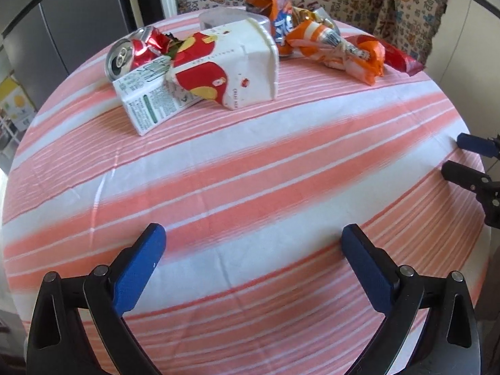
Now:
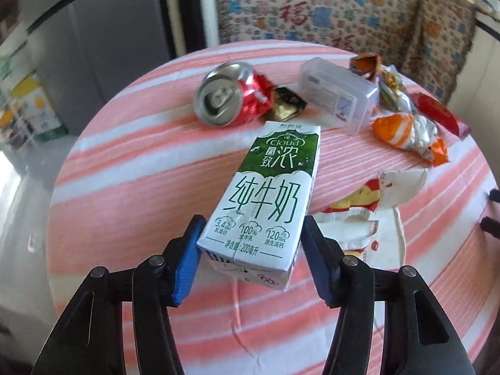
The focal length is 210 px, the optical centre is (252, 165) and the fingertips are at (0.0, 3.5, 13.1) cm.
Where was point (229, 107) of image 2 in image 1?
[126, 64]
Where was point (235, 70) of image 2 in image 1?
[140, 33]
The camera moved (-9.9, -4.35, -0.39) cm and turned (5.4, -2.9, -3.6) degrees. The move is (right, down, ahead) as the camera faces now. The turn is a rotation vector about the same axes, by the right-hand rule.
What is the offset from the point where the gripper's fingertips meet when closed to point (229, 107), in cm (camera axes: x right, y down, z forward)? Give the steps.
Match in image 1: (126, 64)
Lens distortion: too large to triangulate
Depth by eye ~ 20.1 cm
Right of the camera ~ -2.2 cm
Down from the camera ~ -5.8 cm
From the fingertips = (right, down, depth) - fingertips = (-2.2, -5.8, 20.1) - (0.0, 3.5, 13.1) = (-2.2, -9.3, 7.0) cm
Between the fingers? no
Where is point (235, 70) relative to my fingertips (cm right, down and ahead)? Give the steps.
Match in image 1: (140, 33)
Lens distortion: too large to triangulate
Depth by eye ~ 21.4 cm
Right of the camera ~ -1.8 cm
Down from the camera ~ -10.5 cm
From the fingertips = (right, down, depth) - fingertips = (-1.8, -10.5, 21.4) - (0.0, 3.5, 13.1) = (-1.8, -14.0, 8.3) cm
Between the fingers? no
